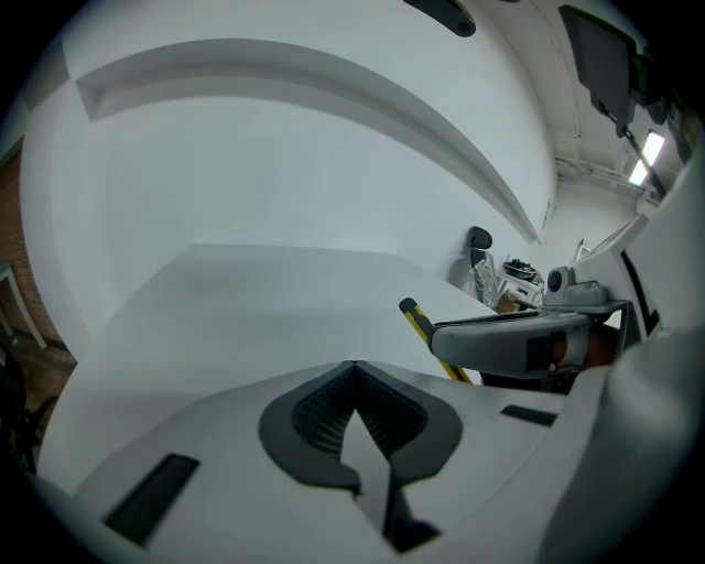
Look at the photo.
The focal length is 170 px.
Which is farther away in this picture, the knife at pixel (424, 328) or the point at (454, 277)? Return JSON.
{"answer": "point at (454, 277)"}

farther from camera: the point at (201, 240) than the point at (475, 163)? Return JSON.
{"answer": false}

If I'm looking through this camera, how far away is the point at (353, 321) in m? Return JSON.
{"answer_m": 0.314}

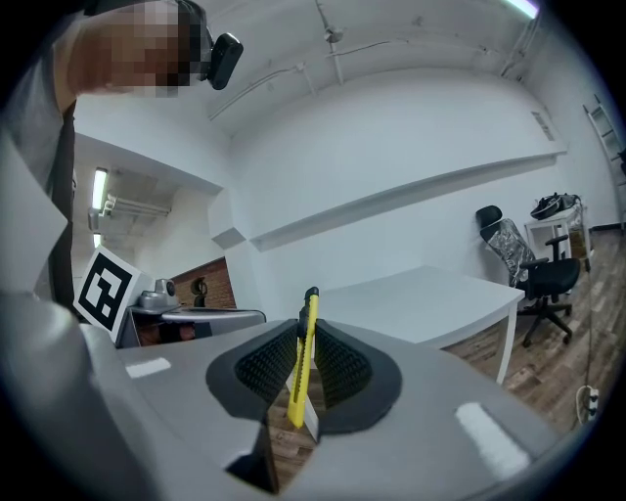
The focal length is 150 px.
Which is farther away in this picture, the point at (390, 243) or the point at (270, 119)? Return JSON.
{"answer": "point at (270, 119)"}

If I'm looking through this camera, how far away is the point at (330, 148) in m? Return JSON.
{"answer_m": 1.281}

